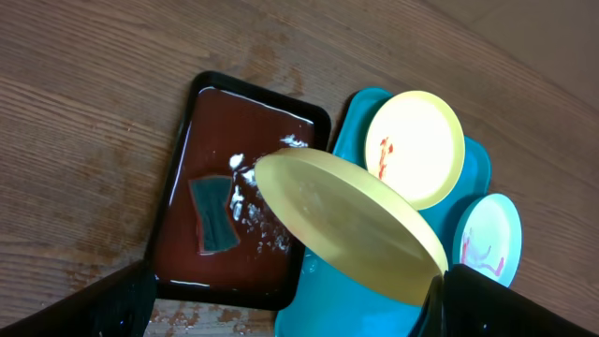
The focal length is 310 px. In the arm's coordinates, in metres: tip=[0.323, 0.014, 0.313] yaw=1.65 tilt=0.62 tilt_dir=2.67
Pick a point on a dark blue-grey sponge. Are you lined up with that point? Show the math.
Dark blue-grey sponge: pixel (214, 215)
Going straight down, the gripper lands at: (213, 209)
Offset right in the picture ≈ 0.001 m
Offset up in the picture ≈ -0.008 m
Picture right, in the arm's axes = (cos(yaw), sin(yaw)) = (cos(1.65), sin(1.65)) = (-0.079, 0.997)
Picture up, in the arm's axes = (-sin(yaw), cos(yaw)) = (-0.997, -0.079)
Move = offset right × picture right + offset up × picture up = 0.001 × (-0.079, 0.997) + (-0.008) × (-0.997, -0.079) = (0.008, 0.002) m
New position = tip + move = (0.323, 0.014) + (0.008, 0.002) = (0.331, 0.016) m
Distance to move = √(0.008² + 0.002²) = 0.008 m
Lined up (within 0.02 m)? 0.008 < 0.02, so yes
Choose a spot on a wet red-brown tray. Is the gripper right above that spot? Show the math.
Wet red-brown tray: pixel (234, 122)
Going straight down, the gripper lands at: (213, 209)
Offset right in the picture ≈ 0.024 m
Offset up in the picture ≈ 0.114 m
Picture right, in the arm's axes = (cos(yaw), sin(yaw)) = (cos(1.65), sin(1.65)) = (-0.079, 0.997)
Picture up, in the arm's axes = (-sin(yaw), cos(yaw)) = (-0.997, -0.079)
Move = offset right × picture right + offset up × picture up = 0.024 × (-0.079, 0.997) + 0.114 × (-0.997, -0.079) = (-0.116, 0.015) m
New position = tip + move = (0.323, 0.014) + (-0.116, 0.015) = (0.207, 0.029) m
Distance to move = √((-0.116)² + 0.015²) = 0.117 m
Lined up (within 0.02 m)? 0.117 ≥ 0.02, so no
